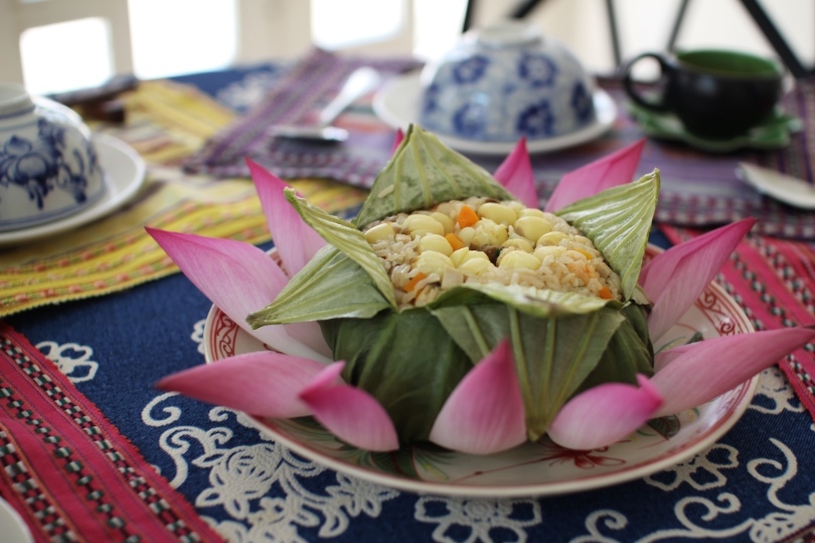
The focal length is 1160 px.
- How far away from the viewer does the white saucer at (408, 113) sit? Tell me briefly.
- Roughly 84 centimeters.
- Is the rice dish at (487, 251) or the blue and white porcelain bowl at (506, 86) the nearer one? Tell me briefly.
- Going with the rice dish.
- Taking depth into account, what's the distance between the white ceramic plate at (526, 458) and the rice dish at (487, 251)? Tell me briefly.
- That's roughly 9 centimeters.
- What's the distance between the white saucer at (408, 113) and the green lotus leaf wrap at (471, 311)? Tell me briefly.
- I get 38 centimeters.
